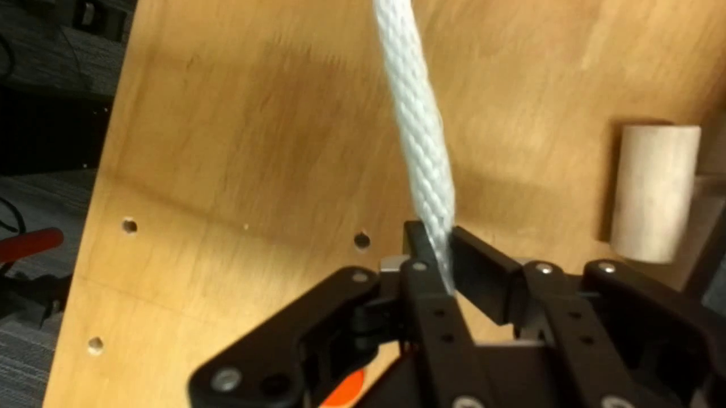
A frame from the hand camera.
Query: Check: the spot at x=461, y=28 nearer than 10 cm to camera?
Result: no
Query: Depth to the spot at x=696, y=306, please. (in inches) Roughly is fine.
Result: 4 in
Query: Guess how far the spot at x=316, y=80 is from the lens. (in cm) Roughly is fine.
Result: 22 cm
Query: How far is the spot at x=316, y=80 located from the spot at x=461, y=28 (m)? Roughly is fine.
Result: 0.08 m
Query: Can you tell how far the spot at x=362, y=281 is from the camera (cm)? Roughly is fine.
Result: 12 cm
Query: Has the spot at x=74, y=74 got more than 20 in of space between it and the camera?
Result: yes
